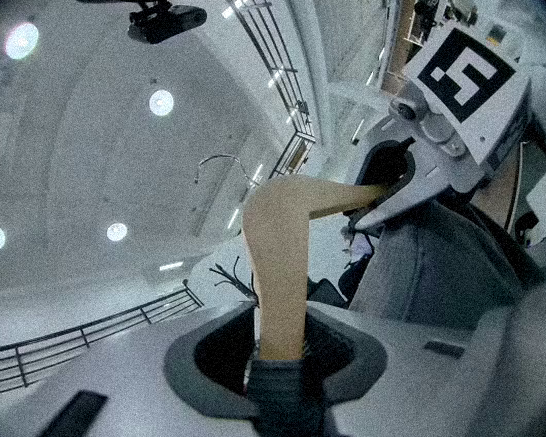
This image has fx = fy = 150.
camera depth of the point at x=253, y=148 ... 21.7 ft
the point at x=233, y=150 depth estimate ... 19.4 ft
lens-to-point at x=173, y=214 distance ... 16.8 ft
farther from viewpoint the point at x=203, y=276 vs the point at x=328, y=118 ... the point at x=203, y=276
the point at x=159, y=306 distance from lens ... 10.0 ft
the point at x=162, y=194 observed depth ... 14.4 ft
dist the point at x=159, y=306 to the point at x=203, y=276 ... 4.6 ft
